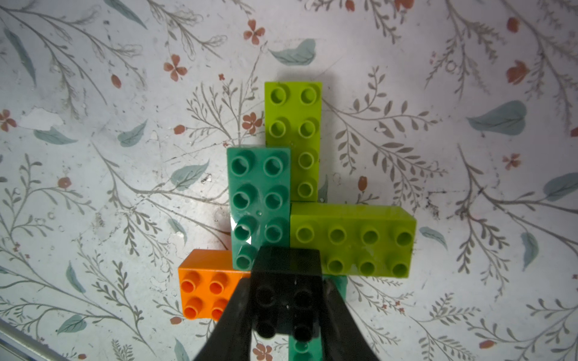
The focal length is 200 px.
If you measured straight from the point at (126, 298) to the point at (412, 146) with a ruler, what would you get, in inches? 9.8 in
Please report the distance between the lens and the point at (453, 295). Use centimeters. 15.1 cm
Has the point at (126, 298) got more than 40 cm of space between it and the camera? no
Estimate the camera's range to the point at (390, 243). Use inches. 3.9 in
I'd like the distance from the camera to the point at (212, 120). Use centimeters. 13.6 cm
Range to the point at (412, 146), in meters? 0.131 m
